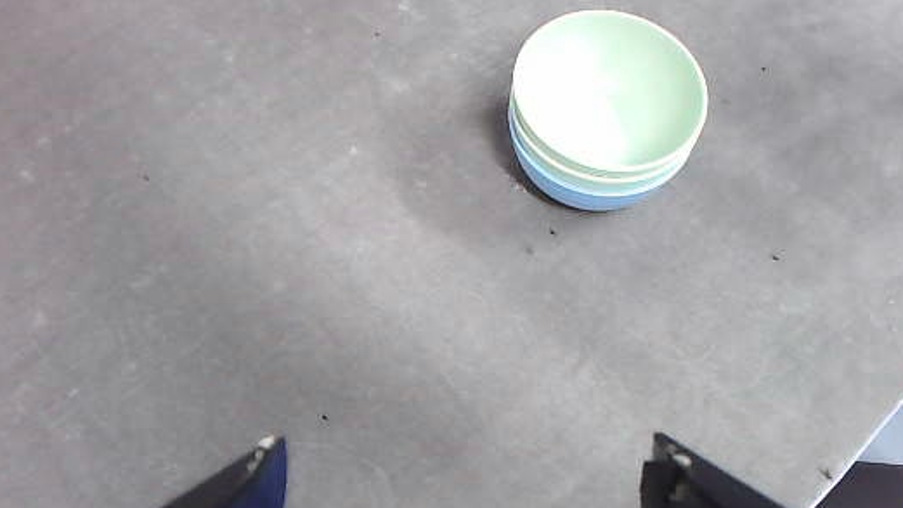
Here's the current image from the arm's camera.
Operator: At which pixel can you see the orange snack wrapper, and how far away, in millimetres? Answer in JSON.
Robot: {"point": null, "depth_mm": null}
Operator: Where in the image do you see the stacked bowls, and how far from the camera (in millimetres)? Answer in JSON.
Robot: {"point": [609, 110], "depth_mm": 638}
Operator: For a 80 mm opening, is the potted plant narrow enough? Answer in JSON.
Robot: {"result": null}
